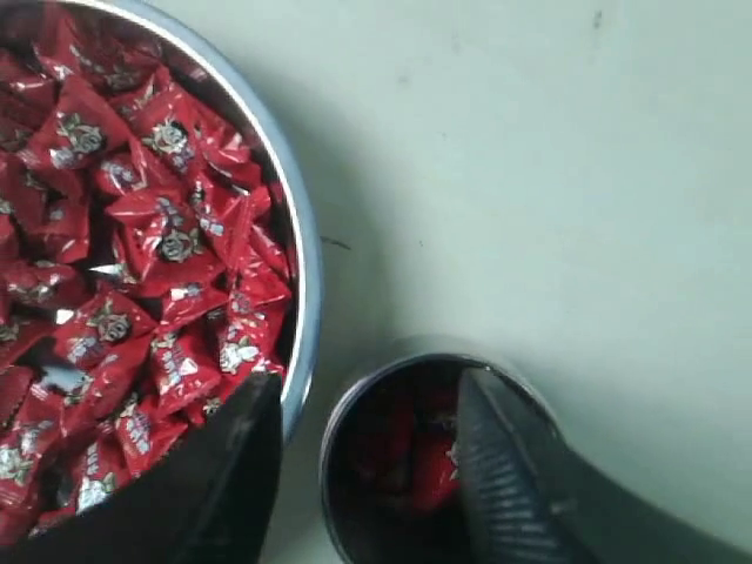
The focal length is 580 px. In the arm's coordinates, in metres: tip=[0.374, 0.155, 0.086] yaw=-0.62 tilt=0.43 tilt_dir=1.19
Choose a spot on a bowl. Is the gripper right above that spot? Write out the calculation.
Bowl: pixel (207, 75)
Going straight down, the gripper lands at: (396, 356)
Offset right in the image ≈ -0.069 m
Offset up in the image ≈ 0.102 m
Image right, in the arm's axes = (cos(yaw), sin(yaw)) = (cos(-0.62), sin(-0.62)) = (0.814, -0.581)
Image up, in the arm's axes = (-sin(yaw), cos(yaw)) = (0.581, 0.814)
Move = offset right · image right + offset up · image up = -0.069 · (0.814, -0.581) + 0.102 · (0.581, 0.814) = (0.003, 0.123) m
New position = tip + move = (0.374, 0.155) + (0.003, 0.123) = (0.377, 0.278) m
Distance to move = √(0.003² + 0.123²) = 0.123 m
Lined up (within 0.02 m)? 0.123 ≥ 0.02, so no
